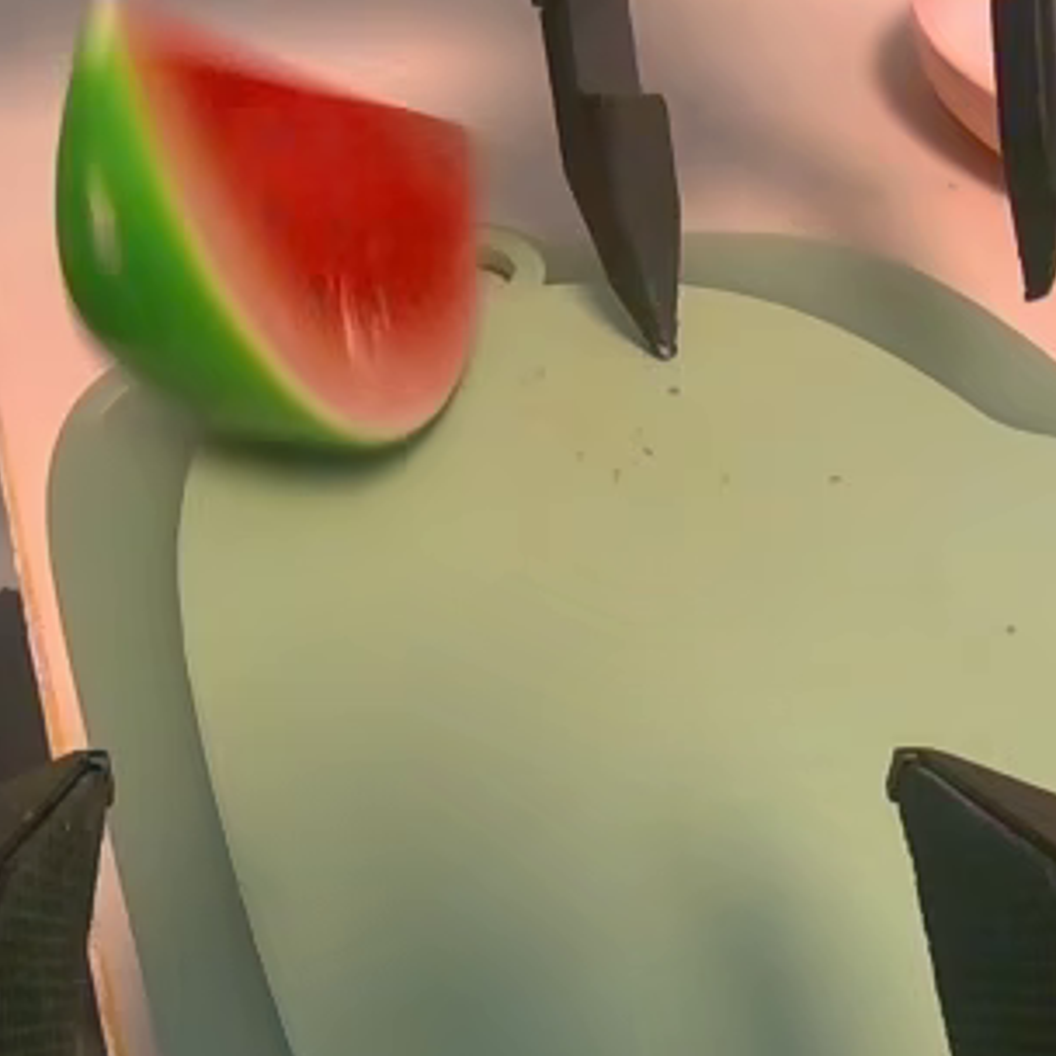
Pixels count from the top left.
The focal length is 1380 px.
Edge to edge, how wide is the watermelon wedge at 262,231?
Answer:
6.3 centimetres
Give the depth of the watermelon wedge at 262,231 relative to the camera.
Answer:
24.7 centimetres
